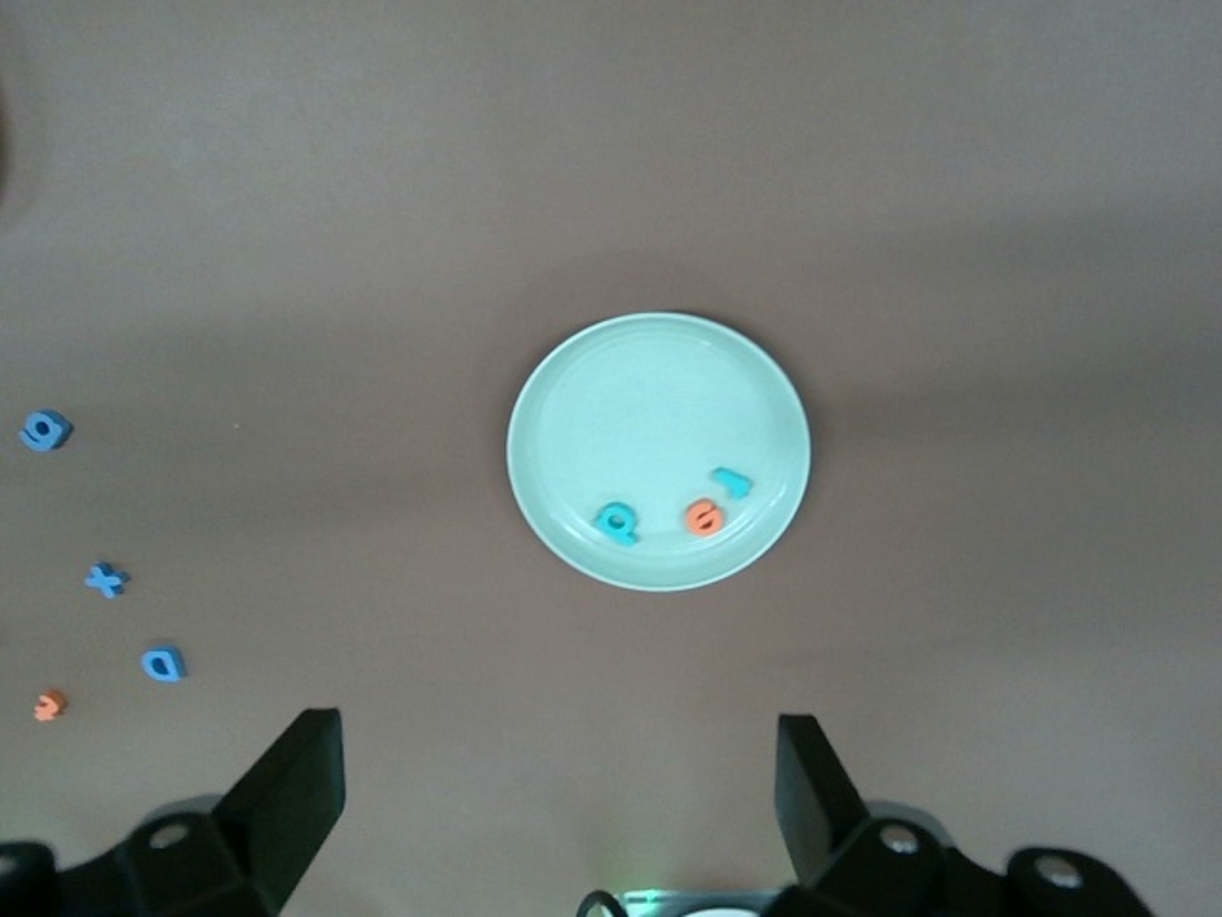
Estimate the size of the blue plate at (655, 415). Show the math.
Actual size ≈ 19.8 cm
Edge pixels: (508, 451), (810, 451)
Size in the image = 810 - 508 = 302 px
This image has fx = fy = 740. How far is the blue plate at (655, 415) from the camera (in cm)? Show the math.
Distance = focal length × actual size / size in the image = 740 × 19.8 / 302 = 48.5 cm
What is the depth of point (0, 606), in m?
0.613
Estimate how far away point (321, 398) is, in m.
0.514
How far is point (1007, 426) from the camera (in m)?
0.481
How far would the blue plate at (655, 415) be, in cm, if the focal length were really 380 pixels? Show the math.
Distance = focal length × actual size / size in the image = 380 × 19.8 / 302 = 24.9 cm
